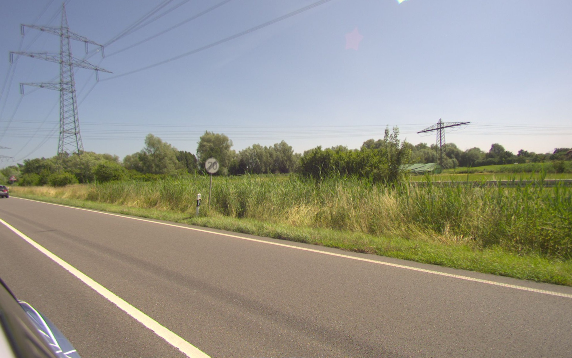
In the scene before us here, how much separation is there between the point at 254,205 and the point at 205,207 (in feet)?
11.4

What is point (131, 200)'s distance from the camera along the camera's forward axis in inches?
754

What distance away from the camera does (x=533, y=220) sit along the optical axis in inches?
246

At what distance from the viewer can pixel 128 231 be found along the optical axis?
938cm

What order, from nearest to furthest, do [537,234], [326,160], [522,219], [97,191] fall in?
[537,234] < [522,219] < [326,160] < [97,191]

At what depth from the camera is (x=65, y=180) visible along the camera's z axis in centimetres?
6017

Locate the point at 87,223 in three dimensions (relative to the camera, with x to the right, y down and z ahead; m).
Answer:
(-7.54, 1.70, 11.52)

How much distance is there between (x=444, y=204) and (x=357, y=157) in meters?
9.58

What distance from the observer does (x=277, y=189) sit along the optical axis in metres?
11.7

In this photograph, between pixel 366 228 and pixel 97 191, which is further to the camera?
pixel 97 191

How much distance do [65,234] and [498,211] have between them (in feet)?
38.2

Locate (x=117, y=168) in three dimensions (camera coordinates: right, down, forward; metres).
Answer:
(-24.61, -1.45, 44.70)

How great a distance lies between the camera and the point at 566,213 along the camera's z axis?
266 inches

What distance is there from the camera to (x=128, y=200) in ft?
62.9

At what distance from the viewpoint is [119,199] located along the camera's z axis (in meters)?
20.2

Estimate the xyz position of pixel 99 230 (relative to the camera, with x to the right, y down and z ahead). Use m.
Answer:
(-5.85, 1.64, 9.55)

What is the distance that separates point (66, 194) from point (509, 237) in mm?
37009

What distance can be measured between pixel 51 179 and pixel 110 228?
81.5 metres

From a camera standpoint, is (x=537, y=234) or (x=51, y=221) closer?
(x=537, y=234)

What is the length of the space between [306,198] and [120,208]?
10622 mm

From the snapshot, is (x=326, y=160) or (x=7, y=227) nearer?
(x=7, y=227)

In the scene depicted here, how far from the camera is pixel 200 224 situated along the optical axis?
33.4 feet

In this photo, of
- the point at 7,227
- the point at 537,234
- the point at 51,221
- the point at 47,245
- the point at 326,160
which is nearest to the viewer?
the point at 537,234
